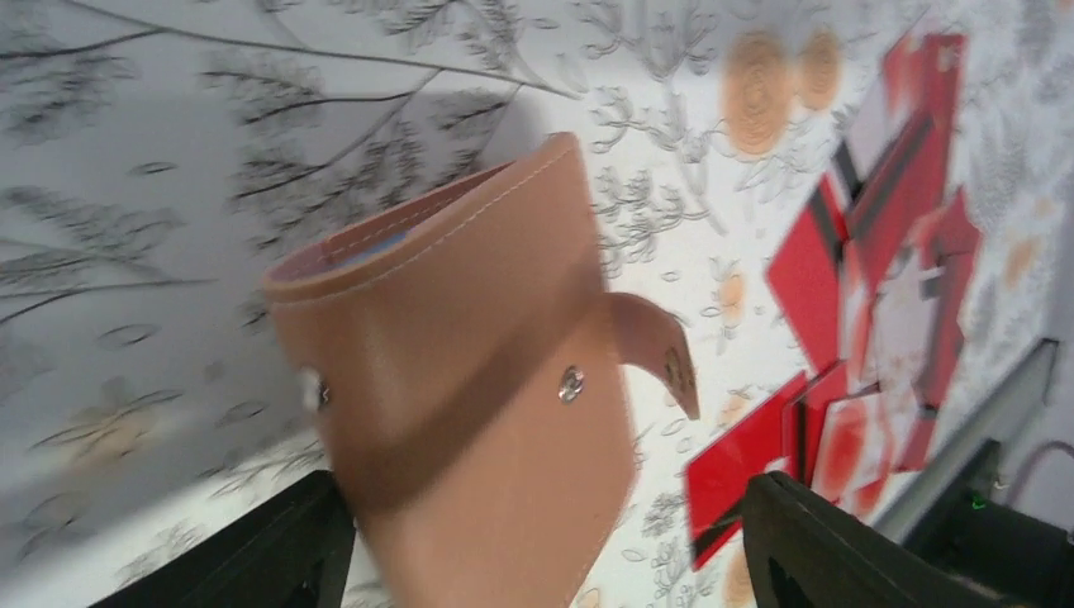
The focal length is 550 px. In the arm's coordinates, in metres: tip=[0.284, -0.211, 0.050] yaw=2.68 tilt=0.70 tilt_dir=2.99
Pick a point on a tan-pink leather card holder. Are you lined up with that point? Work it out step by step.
Tan-pink leather card holder: at (460, 336)
Going straight down, the gripper lands at: (501, 465)
Offset right in the picture ~ -0.008 m
Offset up in the picture ~ 0.029 m
Picture right, in the arm's axes = (cos(yaw), sin(yaw)) = (cos(2.68), sin(2.68)) = (-0.895, 0.445)
Picture up, in the arm's axes = (-sin(yaw), cos(yaw)) = (-0.445, -0.895)
Move = offset right * picture right + offset up * picture up = -0.008 * (-0.895, 0.445) + 0.029 * (-0.445, -0.895) = (-0.006, -0.030) m
Target = tip + move = (0.284, -0.211) + (-0.006, -0.030) = (0.278, -0.241) m
Length of the move = sqrt((-0.006)**2 + (-0.030)**2) = 0.031 m
Lined up (within 0.02 m)? 0.031 >= 0.02, so no
